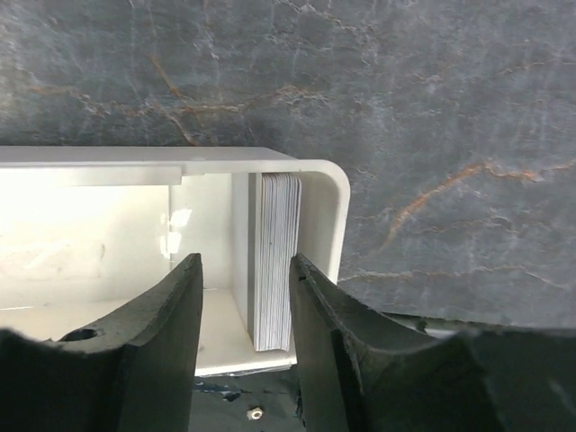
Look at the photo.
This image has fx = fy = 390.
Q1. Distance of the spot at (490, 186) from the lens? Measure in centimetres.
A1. 27.3

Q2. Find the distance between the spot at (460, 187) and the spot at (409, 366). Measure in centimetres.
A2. 24.2

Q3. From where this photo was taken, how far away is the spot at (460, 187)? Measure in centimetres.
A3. 26.4

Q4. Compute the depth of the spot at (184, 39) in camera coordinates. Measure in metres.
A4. 0.176

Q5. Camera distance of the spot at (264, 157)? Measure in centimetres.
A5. 15.7

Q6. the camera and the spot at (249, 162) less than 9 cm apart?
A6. No.

